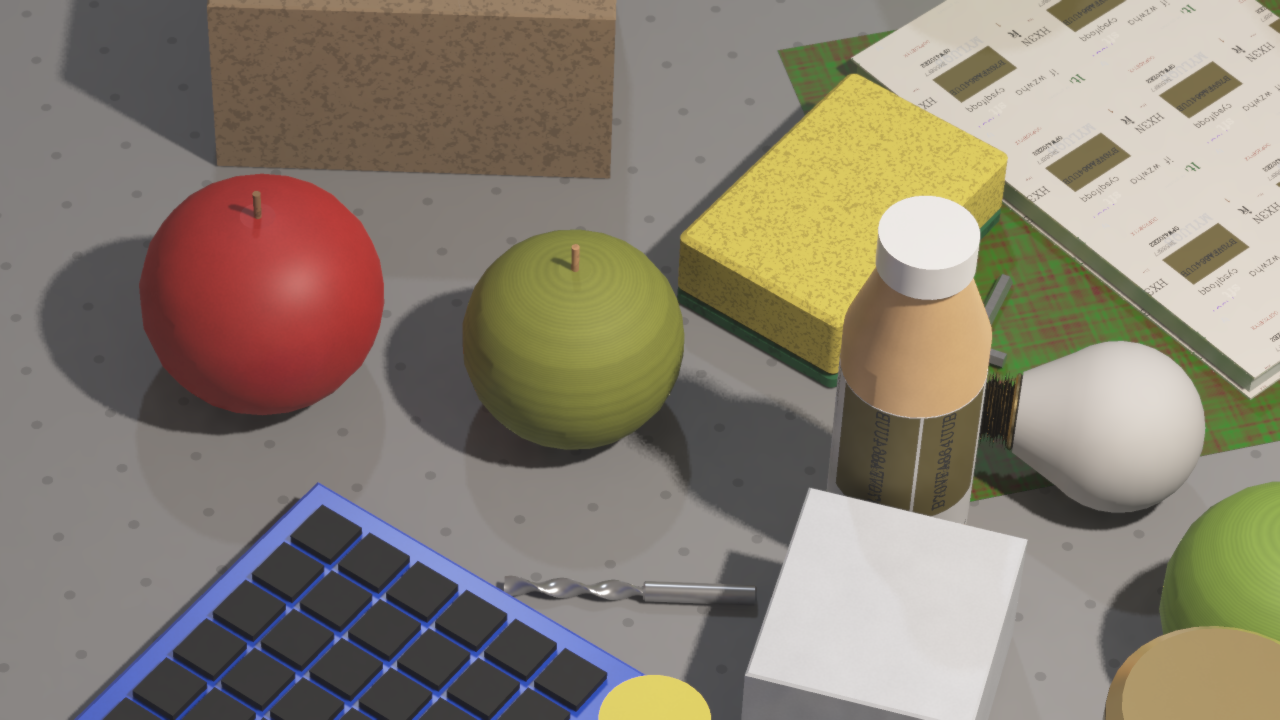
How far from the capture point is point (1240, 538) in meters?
1.242

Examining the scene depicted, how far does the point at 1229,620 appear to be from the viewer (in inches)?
48.60

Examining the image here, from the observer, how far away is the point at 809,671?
4.037ft

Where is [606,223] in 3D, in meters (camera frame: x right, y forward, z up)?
(-0.011, 1.417, 0.047)

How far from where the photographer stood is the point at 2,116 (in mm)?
1443

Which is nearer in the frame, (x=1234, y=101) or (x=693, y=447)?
(x=693, y=447)

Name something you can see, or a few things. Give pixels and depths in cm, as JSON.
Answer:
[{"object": "bulb", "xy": [1102, 424], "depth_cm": 130.0}]

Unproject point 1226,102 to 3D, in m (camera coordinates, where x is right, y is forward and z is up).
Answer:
(0.205, 1.449, 0.090)

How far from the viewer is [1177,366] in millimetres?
1319

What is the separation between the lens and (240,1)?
4.508 ft

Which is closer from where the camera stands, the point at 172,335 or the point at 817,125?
the point at 172,335

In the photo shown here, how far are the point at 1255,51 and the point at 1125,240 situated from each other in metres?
0.108

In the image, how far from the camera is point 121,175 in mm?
1426

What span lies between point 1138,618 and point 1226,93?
9.08 inches

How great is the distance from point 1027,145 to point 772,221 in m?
0.110

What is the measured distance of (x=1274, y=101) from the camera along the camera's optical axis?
1.450m

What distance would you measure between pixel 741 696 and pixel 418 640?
0.333 feet

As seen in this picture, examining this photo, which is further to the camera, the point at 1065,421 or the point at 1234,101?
the point at 1234,101
